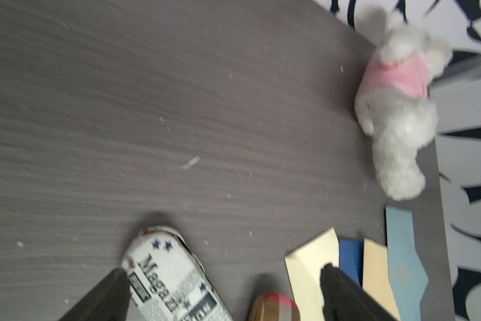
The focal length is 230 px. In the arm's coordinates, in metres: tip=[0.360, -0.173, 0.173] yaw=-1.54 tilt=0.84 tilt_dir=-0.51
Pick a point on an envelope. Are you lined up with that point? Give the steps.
Envelope: at (318, 252)
Going straight down, the gripper lands at: (152, 243)
Error right in the picture: about 0.245 m
Error up in the picture: about -0.034 m
Picture right, in the arm's axes = (cos(yaw), sin(yaw)) = (cos(-1.54), sin(-1.54)) = (0.031, -1.000)
Picture up, in the arm's axes = (-sin(yaw), cos(yaw)) = (1.000, 0.031)
Move = error right * picture right + error up * picture up = 0.245 * (0.031, -1.000) + (-0.034) * (1.000, 0.031) = (-0.026, -0.246) m
Goal = tip + move = (0.360, -0.173) + (-0.026, -0.246) = (0.334, -0.419) m
Length of the move = sqrt((-0.026)^2 + (-0.246)^2) = 0.247 m
Lined up (within 0.02 m)? 0.247 >= 0.02, so no
